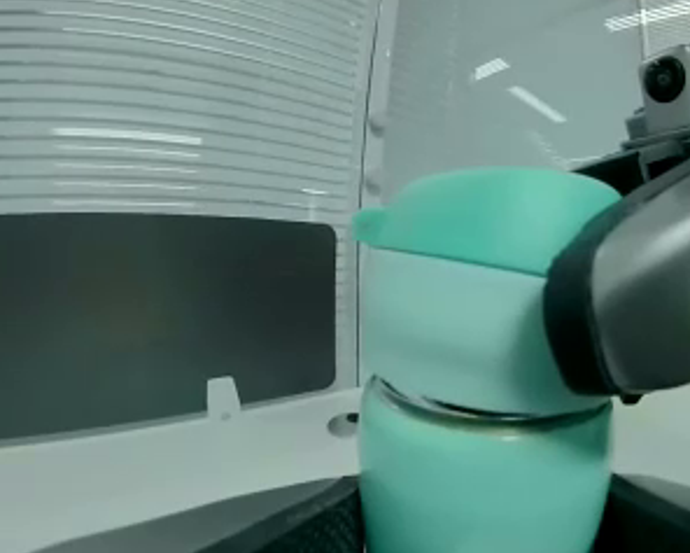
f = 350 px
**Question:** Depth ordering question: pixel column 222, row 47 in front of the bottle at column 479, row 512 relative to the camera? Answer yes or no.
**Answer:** No

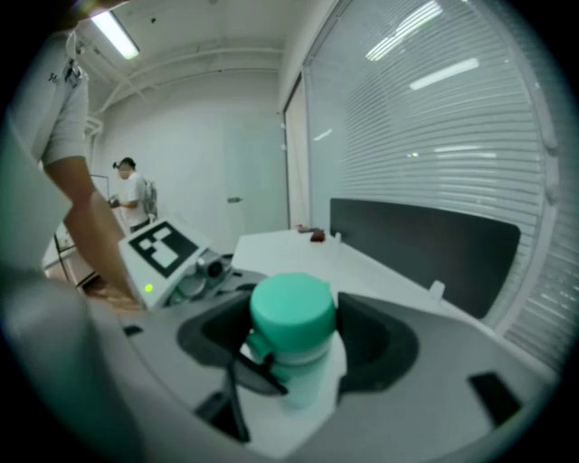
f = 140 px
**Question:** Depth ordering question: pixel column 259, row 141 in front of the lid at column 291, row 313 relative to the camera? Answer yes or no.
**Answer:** No

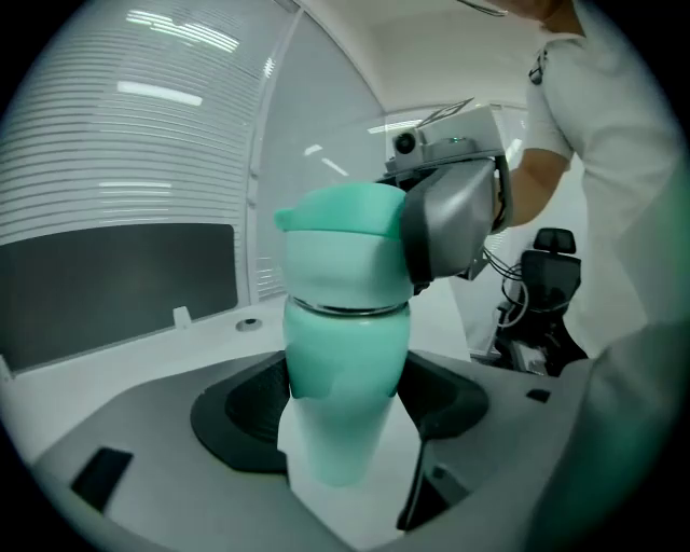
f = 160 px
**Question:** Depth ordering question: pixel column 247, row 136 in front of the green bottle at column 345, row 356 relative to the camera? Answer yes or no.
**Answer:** No

